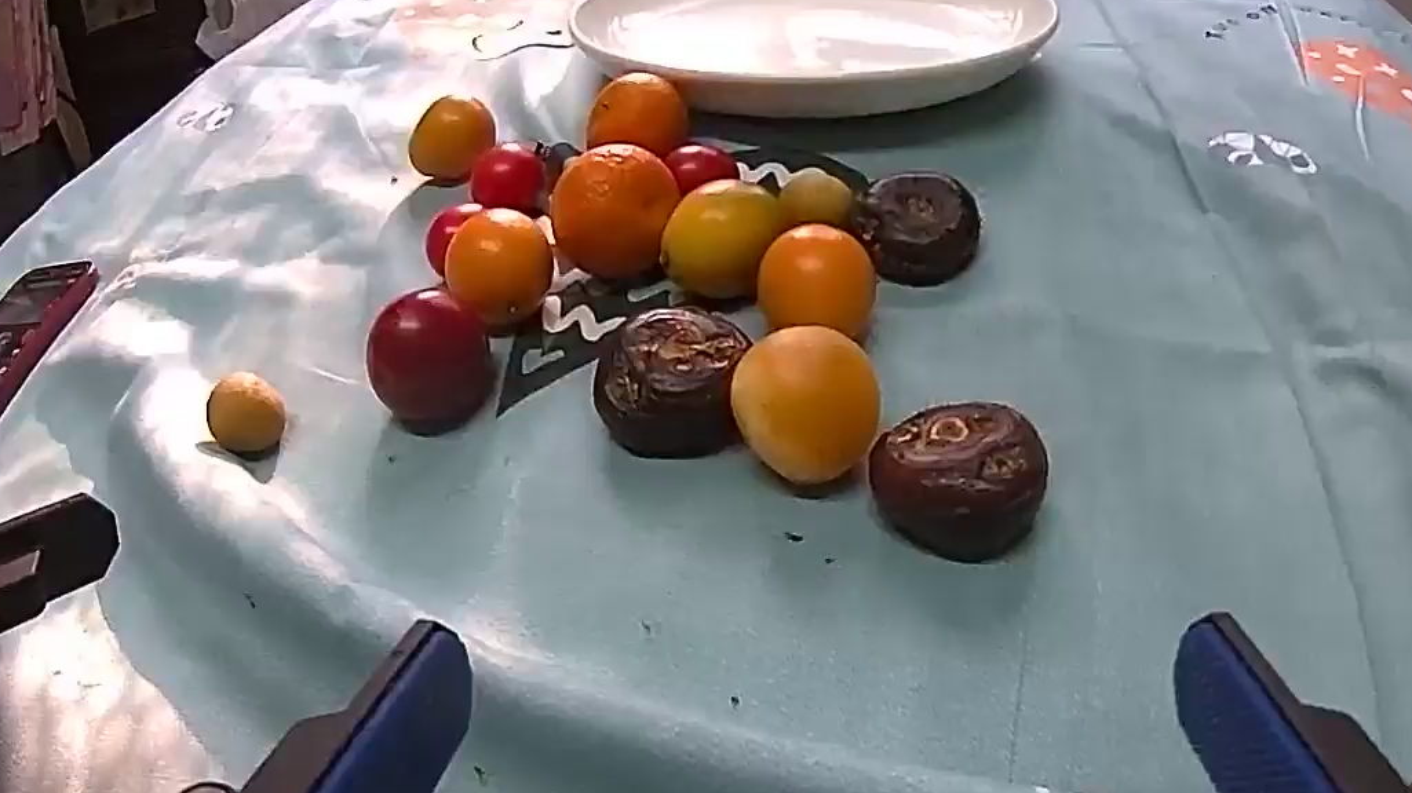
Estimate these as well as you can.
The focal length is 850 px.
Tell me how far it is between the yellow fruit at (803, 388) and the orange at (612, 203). 10.9 centimetres
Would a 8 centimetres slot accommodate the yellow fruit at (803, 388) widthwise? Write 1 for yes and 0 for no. 1
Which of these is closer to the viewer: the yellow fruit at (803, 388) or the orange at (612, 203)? the yellow fruit
